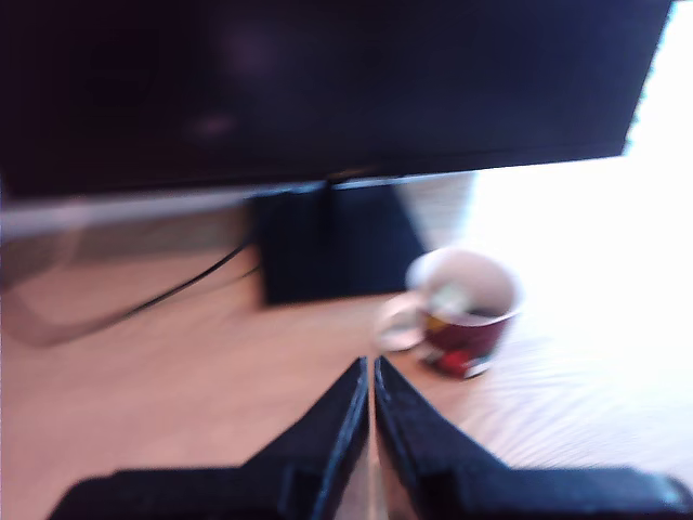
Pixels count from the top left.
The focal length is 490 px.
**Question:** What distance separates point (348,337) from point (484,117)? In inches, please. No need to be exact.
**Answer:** About 8 inches

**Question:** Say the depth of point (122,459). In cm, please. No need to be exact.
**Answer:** About 31 centimetres

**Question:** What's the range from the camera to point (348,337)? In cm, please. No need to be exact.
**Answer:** About 40 centimetres

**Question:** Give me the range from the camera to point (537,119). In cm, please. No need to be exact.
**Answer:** About 41 centimetres

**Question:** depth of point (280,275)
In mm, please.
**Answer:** About 443 millimetres

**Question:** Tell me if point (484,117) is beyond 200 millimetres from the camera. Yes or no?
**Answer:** Yes

